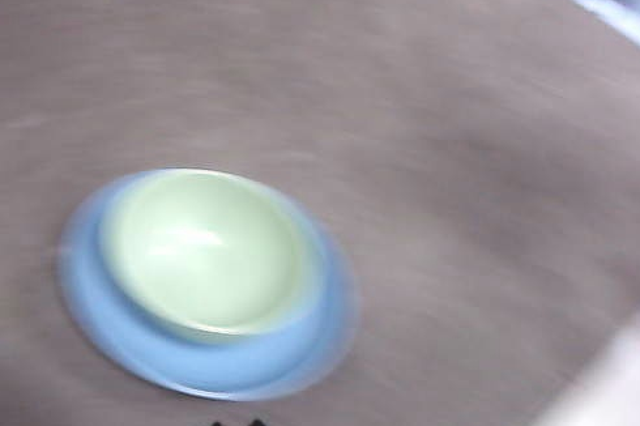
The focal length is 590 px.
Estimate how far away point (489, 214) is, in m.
0.559
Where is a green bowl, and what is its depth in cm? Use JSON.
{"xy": [207, 247], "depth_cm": 45.9}
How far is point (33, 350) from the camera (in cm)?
38.2
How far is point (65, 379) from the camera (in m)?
0.376
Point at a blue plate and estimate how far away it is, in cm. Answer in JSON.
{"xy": [271, 365], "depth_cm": 41.0}
